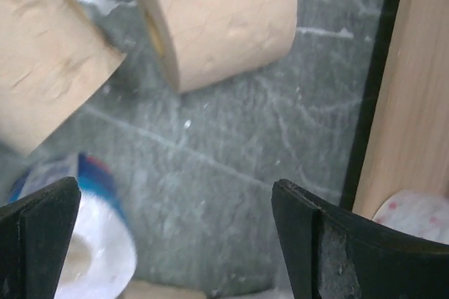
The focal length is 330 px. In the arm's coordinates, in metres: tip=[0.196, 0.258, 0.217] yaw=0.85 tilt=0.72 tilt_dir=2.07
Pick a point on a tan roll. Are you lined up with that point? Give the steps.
Tan roll: at (11, 50)
Where the gripper would land if lowered vertically: (126, 119)
Error right in the picture ~ -0.085 m
Error up in the picture ~ 0.061 m
Picture right, in the arm's axes = (cos(yaw), sin(yaw)) = (cos(0.85), sin(0.85)) = (0.660, 0.751)
Picture up, in the arm's axes = (-sin(yaw), cos(yaw)) = (-0.751, 0.660)
Move = error right * picture right + error up * picture up = -0.085 * (0.660, 0.751) + 0.061 * (-0.751, 0.660) = (-0.102, -0.024) m
Goal = tip + move = (0.196, 0.258) + (-0.102, -0.024) = (0.094, 0.234) m
Distance to move = sqrt((-0.102)**2 + (-0.024)**2) = 0.105 m
Lined up (within 0.02 m)? 0.105 >= 0.02, so no
